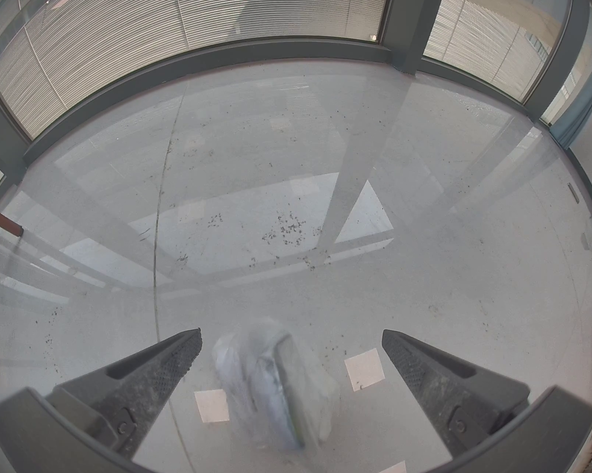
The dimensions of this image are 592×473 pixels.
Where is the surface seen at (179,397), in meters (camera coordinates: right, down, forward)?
(-0.109, 0.151, 0.124)

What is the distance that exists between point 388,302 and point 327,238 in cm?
9.1

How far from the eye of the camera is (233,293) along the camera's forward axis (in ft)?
0.565

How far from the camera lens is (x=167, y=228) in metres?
0.201

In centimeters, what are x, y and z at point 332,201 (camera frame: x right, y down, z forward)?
(4.3, -4.1, 22.1)

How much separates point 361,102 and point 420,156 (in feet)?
0.586

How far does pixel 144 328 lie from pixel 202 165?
0.720 ft

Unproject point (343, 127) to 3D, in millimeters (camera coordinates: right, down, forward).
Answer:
(79, -185, 291)

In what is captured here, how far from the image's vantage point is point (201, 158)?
252mm

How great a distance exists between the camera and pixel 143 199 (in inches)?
8.65

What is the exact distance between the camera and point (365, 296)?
173mm

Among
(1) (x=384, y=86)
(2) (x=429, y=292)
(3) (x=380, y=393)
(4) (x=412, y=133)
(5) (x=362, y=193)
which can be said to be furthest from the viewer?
(1) (x=384, y=86)

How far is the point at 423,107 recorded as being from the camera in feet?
1.181

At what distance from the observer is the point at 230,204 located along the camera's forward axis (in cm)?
21.6

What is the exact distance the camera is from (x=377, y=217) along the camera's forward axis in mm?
213

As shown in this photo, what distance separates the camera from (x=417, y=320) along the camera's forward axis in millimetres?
161

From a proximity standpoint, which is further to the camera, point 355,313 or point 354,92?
point 354,92

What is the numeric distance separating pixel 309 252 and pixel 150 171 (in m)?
0.274

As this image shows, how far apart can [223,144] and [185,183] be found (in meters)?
0.086

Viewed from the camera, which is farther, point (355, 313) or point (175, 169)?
point (175, 169)

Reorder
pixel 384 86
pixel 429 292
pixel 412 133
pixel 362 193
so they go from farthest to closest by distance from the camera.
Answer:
pixel 384 86, pixel 412 133, pixel 362 193, pixel 429 292

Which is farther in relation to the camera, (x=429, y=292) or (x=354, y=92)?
(x=354, y=92)

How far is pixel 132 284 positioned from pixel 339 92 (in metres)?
0.503
